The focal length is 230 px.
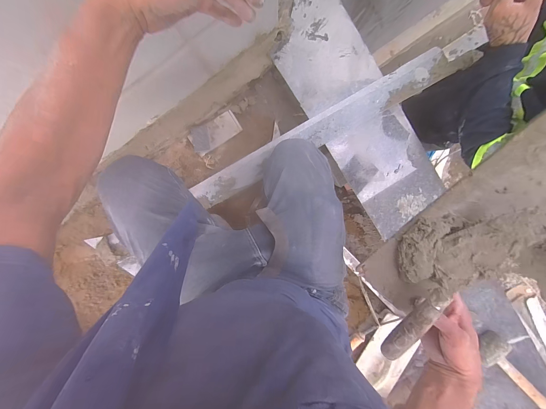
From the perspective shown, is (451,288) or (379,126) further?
(379,126)

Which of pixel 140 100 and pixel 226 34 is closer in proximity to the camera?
pixel 226 34

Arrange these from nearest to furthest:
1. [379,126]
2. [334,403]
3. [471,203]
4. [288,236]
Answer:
[334,403]
[471,203]
[288,236]
[379,126]

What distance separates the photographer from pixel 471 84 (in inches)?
21.48

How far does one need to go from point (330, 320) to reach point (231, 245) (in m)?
0.233

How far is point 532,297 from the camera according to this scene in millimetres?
1874

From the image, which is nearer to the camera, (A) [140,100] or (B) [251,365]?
(B) [251,365]

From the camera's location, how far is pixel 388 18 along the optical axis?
1087mm

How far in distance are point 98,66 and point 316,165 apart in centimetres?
38.5

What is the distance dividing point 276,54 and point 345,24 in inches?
7.74

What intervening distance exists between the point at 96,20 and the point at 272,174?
0.364m

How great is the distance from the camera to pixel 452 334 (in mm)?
334

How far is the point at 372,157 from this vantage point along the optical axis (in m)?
0.667

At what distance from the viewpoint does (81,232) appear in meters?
0.826

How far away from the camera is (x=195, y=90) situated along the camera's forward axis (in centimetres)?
66.3

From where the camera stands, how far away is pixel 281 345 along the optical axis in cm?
20.5

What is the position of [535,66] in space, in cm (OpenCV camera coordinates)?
(56.4, -29.8, 49.9)

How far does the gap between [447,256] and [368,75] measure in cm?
52.2

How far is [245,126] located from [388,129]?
0.434 meters

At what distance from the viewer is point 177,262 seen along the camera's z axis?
20.2cm

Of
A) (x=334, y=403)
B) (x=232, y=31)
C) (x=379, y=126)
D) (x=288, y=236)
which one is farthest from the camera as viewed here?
(x=379, y=126)

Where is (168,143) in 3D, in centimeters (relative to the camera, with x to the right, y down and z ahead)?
(-32.8, -19.0, 72.6)

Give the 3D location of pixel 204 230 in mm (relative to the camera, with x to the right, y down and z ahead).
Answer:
(-134, 50, 455)
